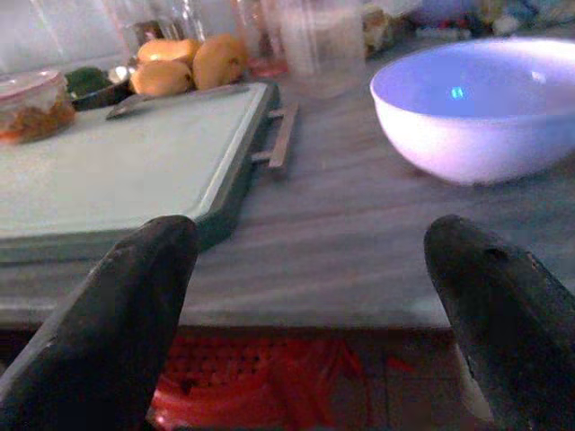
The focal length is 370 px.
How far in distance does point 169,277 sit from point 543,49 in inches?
10.94

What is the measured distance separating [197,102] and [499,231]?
0.336 meters

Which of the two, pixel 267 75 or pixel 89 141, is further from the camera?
pixel 267 75

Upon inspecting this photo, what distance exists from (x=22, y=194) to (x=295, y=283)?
0.860ft

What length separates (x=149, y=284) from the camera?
70mm

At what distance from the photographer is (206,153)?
0.982ft

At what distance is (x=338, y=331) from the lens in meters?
0.187

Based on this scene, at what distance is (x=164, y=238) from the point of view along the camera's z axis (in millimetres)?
81

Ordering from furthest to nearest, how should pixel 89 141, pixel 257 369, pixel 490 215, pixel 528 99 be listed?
pixel 257 369, pixel 89 141, pixel 528 99, pixel 490 215

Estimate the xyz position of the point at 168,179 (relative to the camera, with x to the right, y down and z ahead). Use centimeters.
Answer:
(-9.3, -2.7, 27.7)

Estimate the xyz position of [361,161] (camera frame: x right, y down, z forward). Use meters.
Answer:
(0.053, -0.041, 0.276)

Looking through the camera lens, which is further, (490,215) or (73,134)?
(73,134)

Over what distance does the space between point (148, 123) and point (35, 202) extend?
144mm

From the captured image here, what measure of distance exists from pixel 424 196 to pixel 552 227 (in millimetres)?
69

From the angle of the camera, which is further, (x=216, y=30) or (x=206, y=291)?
(x=216, y=30)

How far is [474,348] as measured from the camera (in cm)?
7.6

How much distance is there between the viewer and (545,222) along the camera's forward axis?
19.5cm

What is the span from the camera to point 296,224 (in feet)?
0.772

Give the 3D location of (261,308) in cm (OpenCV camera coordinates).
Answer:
(-1.5, 4.9, 19.1)

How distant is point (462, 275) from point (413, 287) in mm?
105

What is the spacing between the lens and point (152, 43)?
544 mm

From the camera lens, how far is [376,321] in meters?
0.179

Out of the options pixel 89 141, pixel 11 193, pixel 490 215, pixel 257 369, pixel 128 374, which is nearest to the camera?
pixel 128 374
